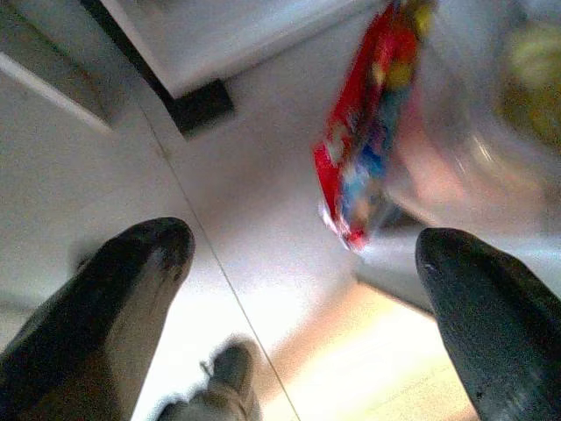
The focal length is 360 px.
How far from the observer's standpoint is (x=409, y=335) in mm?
631

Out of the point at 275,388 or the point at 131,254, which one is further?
the point at 275,388

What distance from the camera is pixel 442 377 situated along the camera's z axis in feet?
2.05

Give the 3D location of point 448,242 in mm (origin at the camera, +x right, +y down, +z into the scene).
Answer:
(42, 9, 88)

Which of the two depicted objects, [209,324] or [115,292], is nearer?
[115,292]

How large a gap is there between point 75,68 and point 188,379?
584 mm

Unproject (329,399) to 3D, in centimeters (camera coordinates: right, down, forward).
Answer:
(8.6, 34.3, 62.7)

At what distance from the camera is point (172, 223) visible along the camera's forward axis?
0.10m

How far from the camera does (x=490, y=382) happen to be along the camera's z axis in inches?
2.81

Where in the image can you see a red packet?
(363, 148)

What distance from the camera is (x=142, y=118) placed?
655 mm

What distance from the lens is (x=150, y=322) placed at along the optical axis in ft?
0.25

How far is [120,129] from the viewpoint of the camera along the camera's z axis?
65.5 centimetres

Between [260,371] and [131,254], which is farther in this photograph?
[260,371]

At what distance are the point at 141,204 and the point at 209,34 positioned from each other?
1.043 feet

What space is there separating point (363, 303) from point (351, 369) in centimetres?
11.8

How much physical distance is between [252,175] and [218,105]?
140 mm

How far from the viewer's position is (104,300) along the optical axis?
6.2 centimetres
